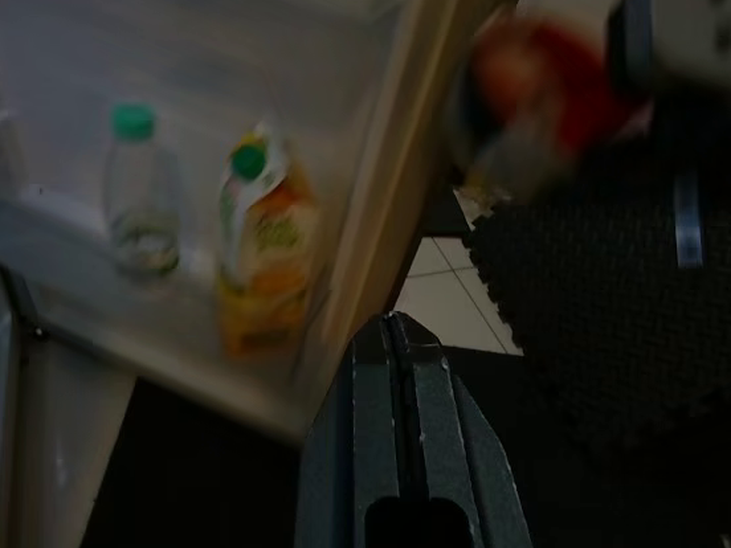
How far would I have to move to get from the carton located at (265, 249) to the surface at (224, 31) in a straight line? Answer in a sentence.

That's roughly 0.145 m.

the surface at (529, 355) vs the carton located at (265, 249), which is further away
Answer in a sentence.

The surface at (529, 355) lies farther out.

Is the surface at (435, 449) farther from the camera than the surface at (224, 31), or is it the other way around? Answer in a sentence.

The surface at (224, 31) is the farther one.

